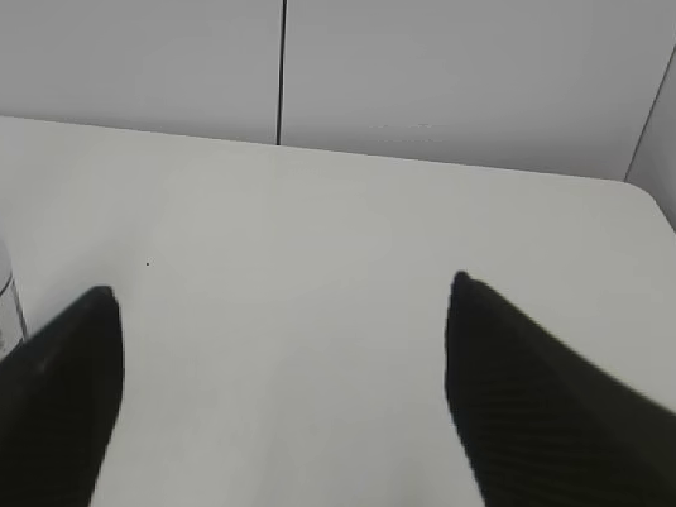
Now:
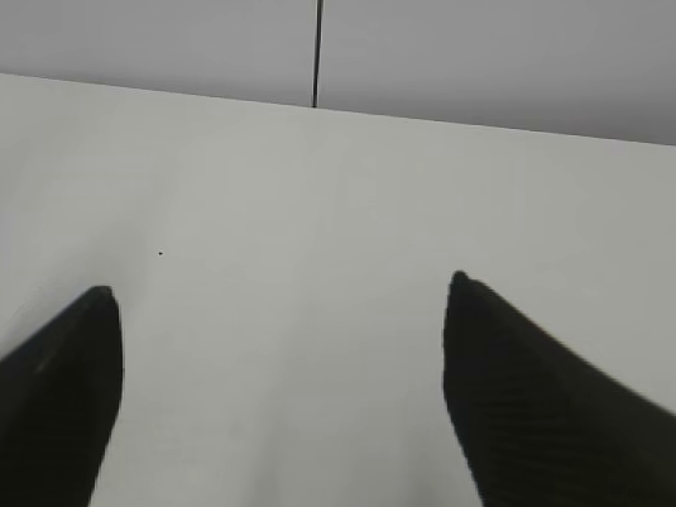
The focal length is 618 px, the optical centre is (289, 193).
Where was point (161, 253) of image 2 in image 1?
[148, 264]
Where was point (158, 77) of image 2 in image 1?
[144, 118]
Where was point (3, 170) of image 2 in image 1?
[10, 197]
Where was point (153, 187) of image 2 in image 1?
[141, 211]
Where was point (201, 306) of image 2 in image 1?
[184, 305]
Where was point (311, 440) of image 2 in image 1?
[273, 404]
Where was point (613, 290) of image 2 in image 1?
[521, 289]
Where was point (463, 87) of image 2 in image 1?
[405, 127]
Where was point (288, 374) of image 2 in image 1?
[256, 356]
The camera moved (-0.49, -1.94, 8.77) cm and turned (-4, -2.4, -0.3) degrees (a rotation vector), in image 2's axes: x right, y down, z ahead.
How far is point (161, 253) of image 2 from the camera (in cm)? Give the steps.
In image 1: (148, 264)
Lens distortion: small
Without the rotation = (148, 264) rotated by (4, 2.4, 0.3) degrees = (175, 219)
Shift in y = 219 - 253 = -34 px
Pixels from centre = 219 - 193 = 26 px
Depth = (focal length * move down - pixels from centre * move ahead) / shift = (618 * (-1.94) - 26 * 8.77) / (-34) = (-1198.92 - 228.02) / (-34) = -1426.94 / (-34) = 42.0 cm
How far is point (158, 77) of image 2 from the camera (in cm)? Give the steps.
In image 1: (144, 118)
Lens distortion: small
Without the rotation = (144, 118) rotated by (4, 2.4, 0.3) degrees = (170, 74)
Shift in x = 170 - 158 = 12 px
Pixels from centre = 170 - 289 = -119 px
Depth = (focal length * move right - pixels from centre * move ahead) / shift = (618 * (-0.49) - (-119) * 8.77) / 12 = (-302.82 - (-1043.63)) / 12 = 740.81 / 12 = 61.7 cm
